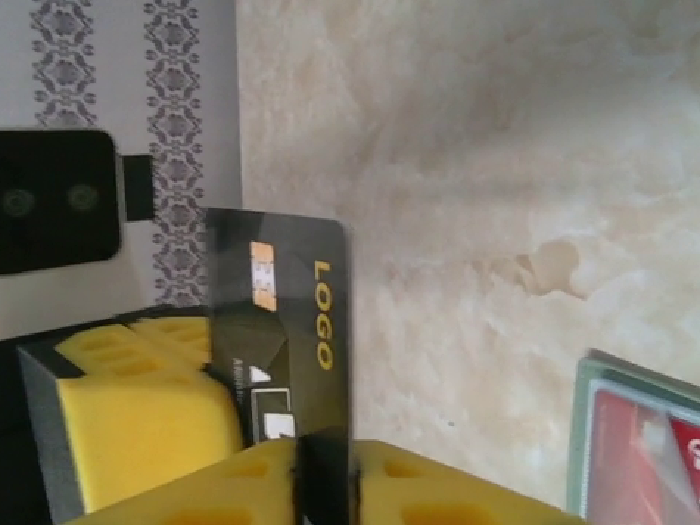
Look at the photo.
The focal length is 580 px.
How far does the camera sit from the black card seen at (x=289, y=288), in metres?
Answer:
I'd say 0.085m.
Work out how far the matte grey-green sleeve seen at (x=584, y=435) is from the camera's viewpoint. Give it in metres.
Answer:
Depth: 0.267m.
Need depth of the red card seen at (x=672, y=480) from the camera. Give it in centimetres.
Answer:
Roughly 21.9cm.
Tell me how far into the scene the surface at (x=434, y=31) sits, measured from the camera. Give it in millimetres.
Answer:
Estimated at 348mm.
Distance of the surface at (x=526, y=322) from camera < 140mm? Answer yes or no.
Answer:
no
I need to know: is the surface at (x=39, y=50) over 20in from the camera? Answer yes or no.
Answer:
yes
